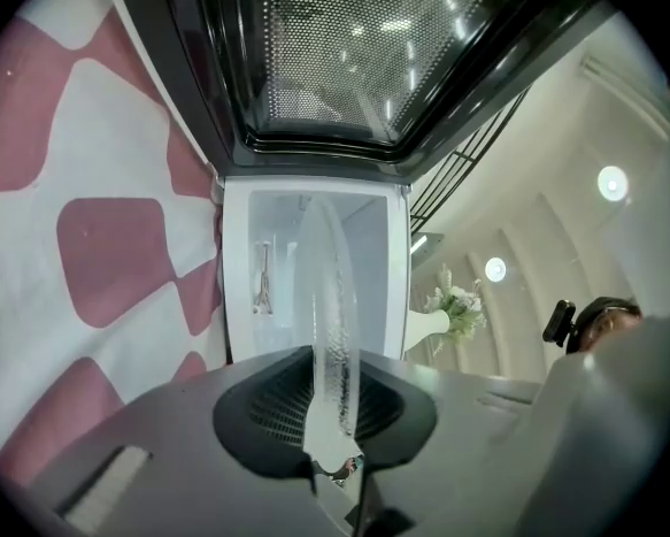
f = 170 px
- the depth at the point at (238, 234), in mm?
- 180 millimetres
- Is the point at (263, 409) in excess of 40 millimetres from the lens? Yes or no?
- Yes
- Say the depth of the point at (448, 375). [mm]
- 65 millimetres
